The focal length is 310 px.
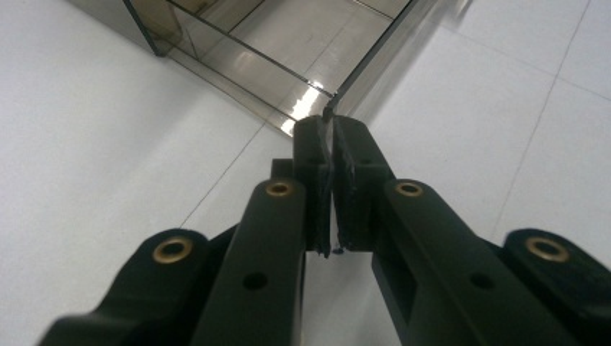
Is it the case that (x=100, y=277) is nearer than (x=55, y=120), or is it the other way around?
(x=100, y=277)

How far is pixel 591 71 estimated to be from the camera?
13.8 cm

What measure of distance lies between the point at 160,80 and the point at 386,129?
3.83 inches

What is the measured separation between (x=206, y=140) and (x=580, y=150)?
14.7cm

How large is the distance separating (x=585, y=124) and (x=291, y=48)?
127 millimetres

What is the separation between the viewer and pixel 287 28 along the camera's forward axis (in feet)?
0.476

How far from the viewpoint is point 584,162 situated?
121 millimetres

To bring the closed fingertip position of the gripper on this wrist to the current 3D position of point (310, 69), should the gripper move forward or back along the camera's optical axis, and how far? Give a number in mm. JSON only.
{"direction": "forward", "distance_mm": 28}

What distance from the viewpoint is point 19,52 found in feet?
0.453

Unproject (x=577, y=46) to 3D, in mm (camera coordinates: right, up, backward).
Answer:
(125, 58, -143)

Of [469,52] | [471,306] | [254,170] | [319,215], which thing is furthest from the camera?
[469,52]

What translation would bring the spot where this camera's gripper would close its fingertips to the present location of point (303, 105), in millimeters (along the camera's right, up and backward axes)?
(-6, 21, -12)

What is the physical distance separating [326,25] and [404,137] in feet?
0.218

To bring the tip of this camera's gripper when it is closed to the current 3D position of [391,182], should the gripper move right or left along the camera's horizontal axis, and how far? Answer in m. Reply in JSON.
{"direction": "right", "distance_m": 0.017}

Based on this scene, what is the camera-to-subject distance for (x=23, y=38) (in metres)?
0.141

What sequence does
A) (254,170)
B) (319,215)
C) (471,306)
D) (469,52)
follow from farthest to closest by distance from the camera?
(469,52) → (254,170) → (319,215) → (471,306)

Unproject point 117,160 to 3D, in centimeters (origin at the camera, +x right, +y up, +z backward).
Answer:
(-7.2, 0.5, -11.8)

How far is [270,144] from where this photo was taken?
0.121 metres

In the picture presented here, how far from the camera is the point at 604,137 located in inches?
4.92

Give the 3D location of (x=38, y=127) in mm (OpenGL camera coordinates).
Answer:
(-107, 18, -124)

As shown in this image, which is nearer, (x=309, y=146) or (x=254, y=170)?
(x=309, y=146)

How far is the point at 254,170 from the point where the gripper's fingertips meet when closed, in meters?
0.026

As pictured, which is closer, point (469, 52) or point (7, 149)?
point (7, 149)

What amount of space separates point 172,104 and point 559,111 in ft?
0.529

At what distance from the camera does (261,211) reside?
0.069m

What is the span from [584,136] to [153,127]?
0.568ft

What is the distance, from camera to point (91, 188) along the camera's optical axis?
4.49 inches
